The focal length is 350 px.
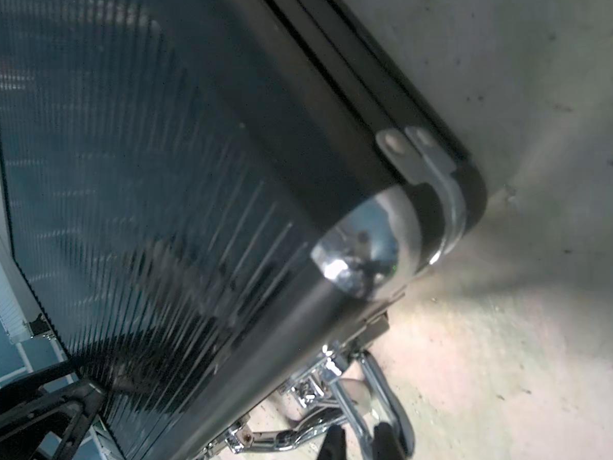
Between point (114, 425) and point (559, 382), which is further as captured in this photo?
point (114, 425)

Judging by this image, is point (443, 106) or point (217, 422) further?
point (217, 422)

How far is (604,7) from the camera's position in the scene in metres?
0.075

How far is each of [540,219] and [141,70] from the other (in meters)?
0.116

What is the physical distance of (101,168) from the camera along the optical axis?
0.421 ft

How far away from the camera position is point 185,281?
0.356 feet

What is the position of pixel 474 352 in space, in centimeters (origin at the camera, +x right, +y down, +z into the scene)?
(6.3, 4.2, 12.1)

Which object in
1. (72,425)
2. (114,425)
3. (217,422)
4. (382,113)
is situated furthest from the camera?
(114,425)

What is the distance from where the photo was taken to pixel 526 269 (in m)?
0.101

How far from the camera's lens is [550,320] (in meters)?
0.100

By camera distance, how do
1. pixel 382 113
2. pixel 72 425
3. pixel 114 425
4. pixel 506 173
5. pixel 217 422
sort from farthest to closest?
pixel 114 425
pixel 72 425
pixel 217 422
pixel 506 173
pixel 382 113

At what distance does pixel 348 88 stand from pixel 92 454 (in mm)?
800

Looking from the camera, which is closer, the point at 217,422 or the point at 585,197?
the point at 585,197

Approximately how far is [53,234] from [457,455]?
22.3cm

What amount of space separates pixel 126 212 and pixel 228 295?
0.183 ft

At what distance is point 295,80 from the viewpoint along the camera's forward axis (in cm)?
6.9

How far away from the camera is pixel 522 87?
3.57 inches

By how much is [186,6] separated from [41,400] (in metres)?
0.224

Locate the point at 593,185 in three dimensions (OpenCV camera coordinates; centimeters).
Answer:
(7.8, -1.1, 8.5)

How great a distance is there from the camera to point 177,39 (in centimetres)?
7.8

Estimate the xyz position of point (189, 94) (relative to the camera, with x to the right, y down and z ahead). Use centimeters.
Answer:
(-2.5, -2.8, 8.0)

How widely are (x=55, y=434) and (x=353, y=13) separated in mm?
264

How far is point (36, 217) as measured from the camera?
0.214 m
